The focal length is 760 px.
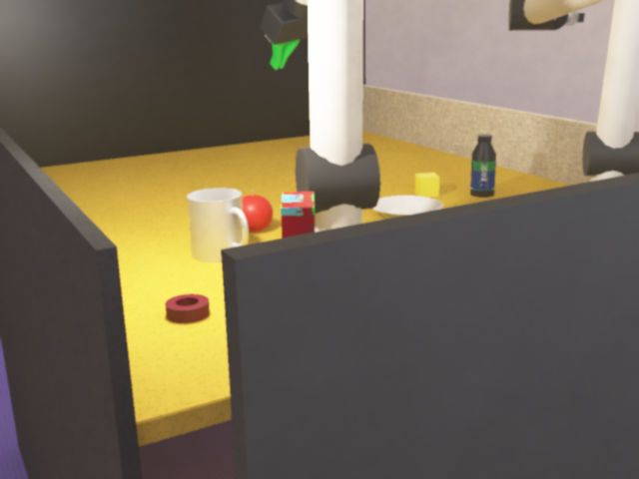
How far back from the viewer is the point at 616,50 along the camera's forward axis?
1184 mm

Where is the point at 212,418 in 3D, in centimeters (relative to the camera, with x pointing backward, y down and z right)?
(-83.8, 19.6, -11.8)

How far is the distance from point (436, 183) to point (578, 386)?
3.611 feet

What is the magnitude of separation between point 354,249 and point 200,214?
84.2 cm

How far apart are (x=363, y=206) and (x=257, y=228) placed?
9.51 inches

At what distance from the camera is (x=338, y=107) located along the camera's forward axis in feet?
3.878

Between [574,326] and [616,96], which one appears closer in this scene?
[574,326]

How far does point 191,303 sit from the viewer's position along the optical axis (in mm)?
1075

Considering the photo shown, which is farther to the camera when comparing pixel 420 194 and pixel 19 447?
pixel 19 447

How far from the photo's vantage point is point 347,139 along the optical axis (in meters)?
1.203

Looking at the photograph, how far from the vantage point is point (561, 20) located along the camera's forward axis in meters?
1.576

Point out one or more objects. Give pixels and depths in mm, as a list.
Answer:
- plate (405, 206): 1546 mm
- block (427, 185): 1634 mm
- mug (216, 223): 1245 mm

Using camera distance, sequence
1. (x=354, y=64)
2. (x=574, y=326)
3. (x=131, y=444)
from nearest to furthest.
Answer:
(x=574, y=326)
(x=131, y=444)
(x=354, y=64)

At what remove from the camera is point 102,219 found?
1.532 metres

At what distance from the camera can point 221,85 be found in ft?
7.207

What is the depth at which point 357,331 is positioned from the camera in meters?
0.447

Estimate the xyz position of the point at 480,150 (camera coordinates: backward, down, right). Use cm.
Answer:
(-160.4, -18.7, 33.8)

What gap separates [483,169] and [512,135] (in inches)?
11.52
